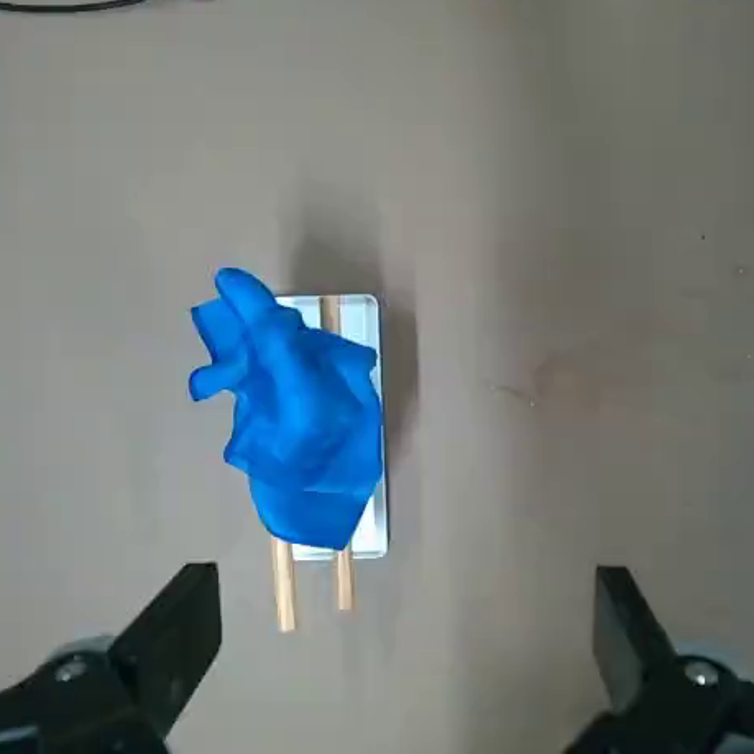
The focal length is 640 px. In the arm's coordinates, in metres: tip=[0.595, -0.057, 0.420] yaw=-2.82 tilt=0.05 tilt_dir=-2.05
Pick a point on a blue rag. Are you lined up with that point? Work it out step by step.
Blue rag: pixel (304, 442)
Where the gripper would land: (427, 382)
Error right in the picture: about -0.076 m
Error up in the picture: about -0.019 m
Picture right, in the arm's axes = (cos(yaw), sin(yaw)) = (cos(-2.82), sin(-2.82)) = (-0.949, -0.316)
Picture up, in the arm's axes = (-sin(yaw), cos(yaw)) = (0.316, -0.949)
Move = error right * picture right + error up * picture up = -0.076 * (-0.949, -0.316) + (-0.019) * (0.316, -0.949) = (0.066, 0.042) m
Goal = tip + move = (0.595, -0.057) + (0.066, 0.042) = (0.661, -0.015) m
Length of the move = sqrt(0.066^2 + 0.042^2) = 0.078 m
Lined up (within 0.02 m)? 0.078 >= 0.02, so no
